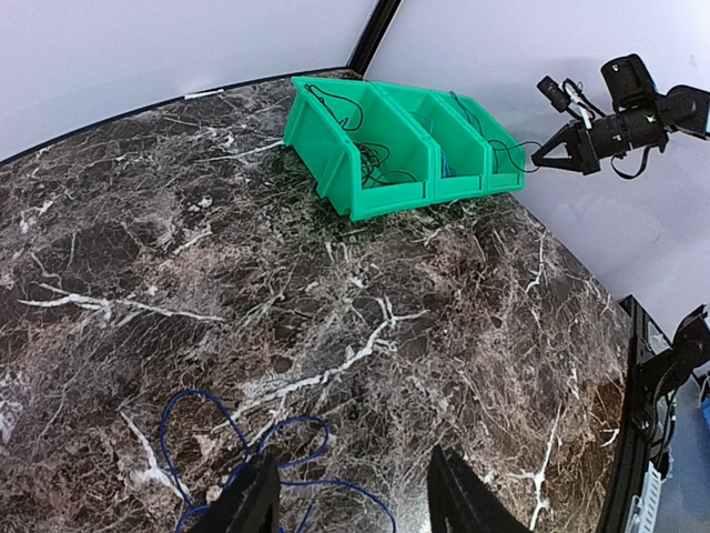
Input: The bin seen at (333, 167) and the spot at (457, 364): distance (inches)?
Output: That's roughly 9 inches.
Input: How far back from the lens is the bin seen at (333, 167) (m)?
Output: That's 0.38 meters.
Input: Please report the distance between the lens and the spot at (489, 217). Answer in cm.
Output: I'd say 53 centimeters.
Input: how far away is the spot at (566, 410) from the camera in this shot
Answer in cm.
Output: The depth is 36 centimeters.
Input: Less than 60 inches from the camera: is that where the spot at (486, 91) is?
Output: yes
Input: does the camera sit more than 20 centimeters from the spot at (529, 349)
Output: yes
